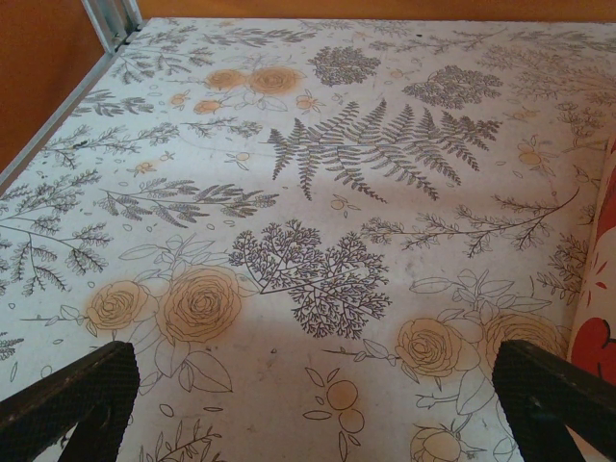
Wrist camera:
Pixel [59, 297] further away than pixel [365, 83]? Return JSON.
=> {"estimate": false}
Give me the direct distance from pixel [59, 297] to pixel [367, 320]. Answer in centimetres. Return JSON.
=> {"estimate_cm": 15.1}
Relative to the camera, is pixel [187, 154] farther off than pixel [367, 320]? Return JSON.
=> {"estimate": true}
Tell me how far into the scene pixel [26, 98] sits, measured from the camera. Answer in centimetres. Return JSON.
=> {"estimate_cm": 32.5}
